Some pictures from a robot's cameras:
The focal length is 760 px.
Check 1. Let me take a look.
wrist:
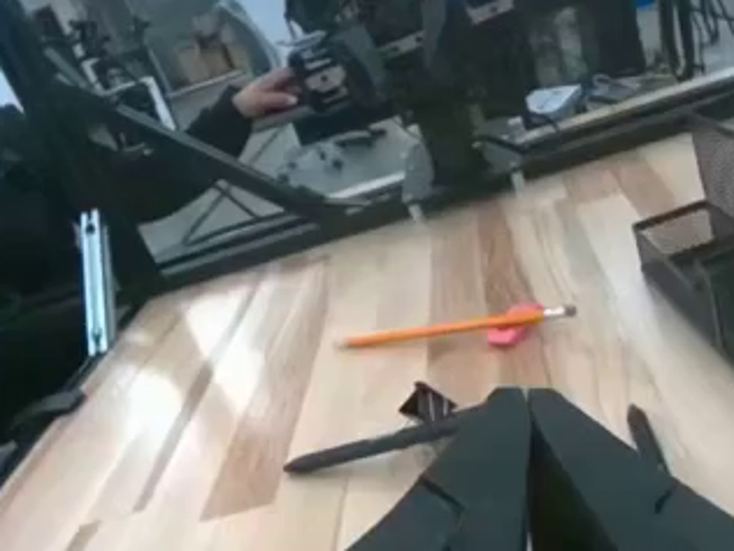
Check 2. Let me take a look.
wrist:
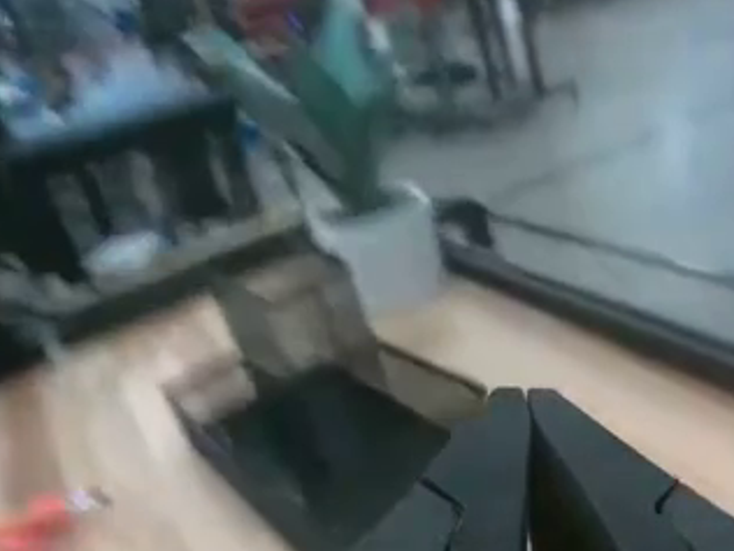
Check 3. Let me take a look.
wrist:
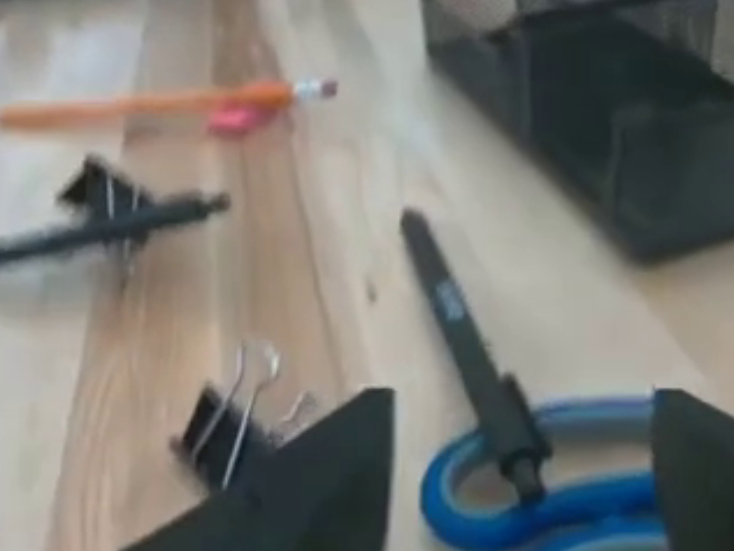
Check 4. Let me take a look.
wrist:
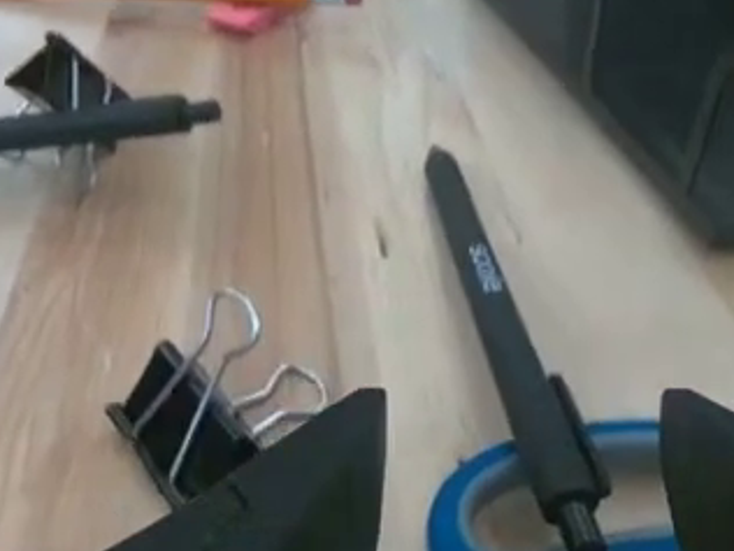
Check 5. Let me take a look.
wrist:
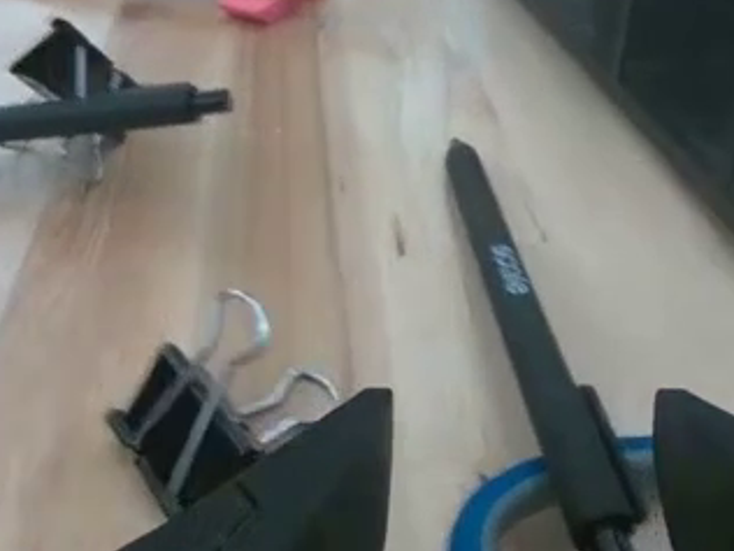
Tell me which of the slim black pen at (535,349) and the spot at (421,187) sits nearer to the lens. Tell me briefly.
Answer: The slim black pen at (535,349) is nearer the lens.
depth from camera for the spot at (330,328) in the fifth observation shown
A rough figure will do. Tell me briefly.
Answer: The spot at (330,328) in the fifth observation shown sits about 17 cm away.
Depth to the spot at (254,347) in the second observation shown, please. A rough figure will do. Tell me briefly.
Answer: Looks like 47 cm.
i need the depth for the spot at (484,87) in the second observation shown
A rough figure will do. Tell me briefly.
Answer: It's about 447 cm away.
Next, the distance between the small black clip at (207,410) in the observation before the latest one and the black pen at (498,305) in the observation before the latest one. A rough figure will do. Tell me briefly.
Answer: It's about 6 cm.
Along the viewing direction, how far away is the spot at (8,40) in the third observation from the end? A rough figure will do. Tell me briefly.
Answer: 51 cm or so.
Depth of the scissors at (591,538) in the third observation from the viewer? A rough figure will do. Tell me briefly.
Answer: Maybe 15 cm.
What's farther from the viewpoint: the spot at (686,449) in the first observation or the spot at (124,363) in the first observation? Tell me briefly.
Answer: The spot at (124,363) in the first observation is more distant.
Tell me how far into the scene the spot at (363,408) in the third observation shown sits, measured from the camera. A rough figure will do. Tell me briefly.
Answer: The depth is 10 cm.
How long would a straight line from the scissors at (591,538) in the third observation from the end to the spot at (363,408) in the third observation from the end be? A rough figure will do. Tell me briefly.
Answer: Approximately 8 cm.
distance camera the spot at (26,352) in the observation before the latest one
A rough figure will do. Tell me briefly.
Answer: Roughly 18 cm from the viewpoint.
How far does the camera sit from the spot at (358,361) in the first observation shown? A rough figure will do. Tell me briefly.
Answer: Around 54 cm.
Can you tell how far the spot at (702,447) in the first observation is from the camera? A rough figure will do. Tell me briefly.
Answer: Depth: 33 cm.
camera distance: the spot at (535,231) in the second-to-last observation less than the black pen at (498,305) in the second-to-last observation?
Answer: No.
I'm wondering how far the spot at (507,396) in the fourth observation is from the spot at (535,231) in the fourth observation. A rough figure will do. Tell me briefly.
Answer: The distance is about 8 cm.
